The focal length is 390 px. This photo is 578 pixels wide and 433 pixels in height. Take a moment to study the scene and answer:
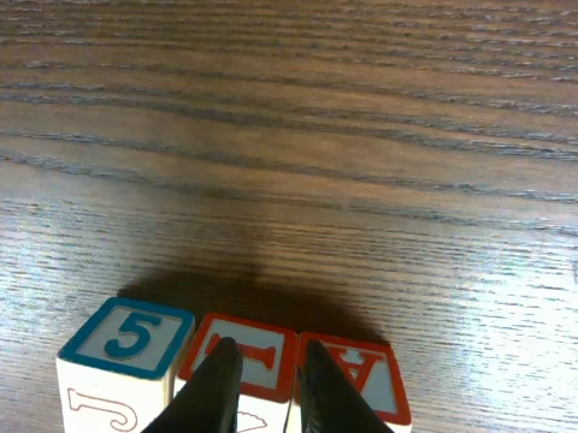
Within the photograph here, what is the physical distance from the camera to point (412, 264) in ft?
0.382

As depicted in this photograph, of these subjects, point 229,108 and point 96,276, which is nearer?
point 229,108

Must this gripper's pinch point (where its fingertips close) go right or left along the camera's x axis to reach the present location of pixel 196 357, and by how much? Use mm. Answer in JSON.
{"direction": "left", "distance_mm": 20}

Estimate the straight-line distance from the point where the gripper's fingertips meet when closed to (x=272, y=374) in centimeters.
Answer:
1.2

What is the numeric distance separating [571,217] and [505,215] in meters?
0.017

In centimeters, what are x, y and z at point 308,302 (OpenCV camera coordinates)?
(0.6, 2.7, 12.4)

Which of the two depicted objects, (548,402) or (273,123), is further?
(548,402)

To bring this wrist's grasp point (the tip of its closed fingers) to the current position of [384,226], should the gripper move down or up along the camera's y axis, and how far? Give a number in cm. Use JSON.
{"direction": "up", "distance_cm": 3.2}

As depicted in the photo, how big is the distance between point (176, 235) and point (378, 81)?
74mm

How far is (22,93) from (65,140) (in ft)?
0.059

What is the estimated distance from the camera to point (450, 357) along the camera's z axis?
12.6 centimetres

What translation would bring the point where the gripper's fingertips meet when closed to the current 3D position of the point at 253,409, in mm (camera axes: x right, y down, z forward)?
(-3, 14, 3)

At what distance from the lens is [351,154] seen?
108 mm

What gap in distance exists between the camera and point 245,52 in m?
0.102

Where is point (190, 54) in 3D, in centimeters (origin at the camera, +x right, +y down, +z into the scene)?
(-2.6, -4.3, 10.3)

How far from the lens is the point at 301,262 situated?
0.120m

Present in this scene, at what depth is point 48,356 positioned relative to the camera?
0.144 metres

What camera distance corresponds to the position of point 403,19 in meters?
0.096

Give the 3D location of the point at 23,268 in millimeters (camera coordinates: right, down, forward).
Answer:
(-93, 18, 132)

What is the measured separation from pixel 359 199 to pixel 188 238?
0.054m

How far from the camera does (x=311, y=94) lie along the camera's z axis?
10.3cm

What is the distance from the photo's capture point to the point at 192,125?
10.9cm

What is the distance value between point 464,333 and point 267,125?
86 mm

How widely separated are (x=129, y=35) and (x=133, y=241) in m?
0.061
